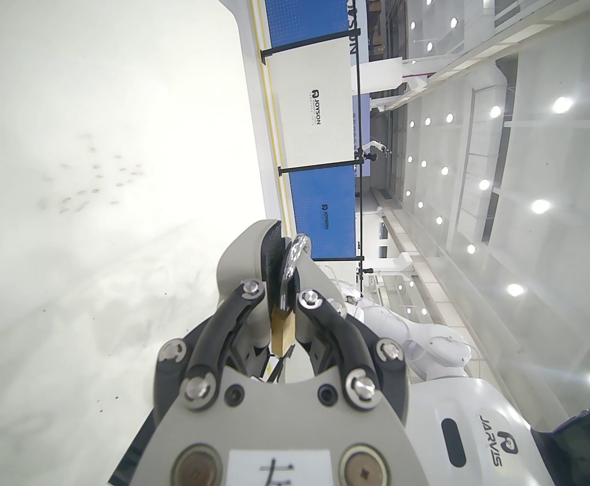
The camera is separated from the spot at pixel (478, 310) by 461.6 centimeters.
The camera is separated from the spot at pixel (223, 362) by 6.9 centimeters.
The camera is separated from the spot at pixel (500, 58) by 360.4 centimeters.
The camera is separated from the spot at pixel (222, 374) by 6.5 centimeters.
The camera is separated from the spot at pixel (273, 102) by 283.4 centimeters.
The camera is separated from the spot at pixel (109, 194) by 23.1 centimeters.
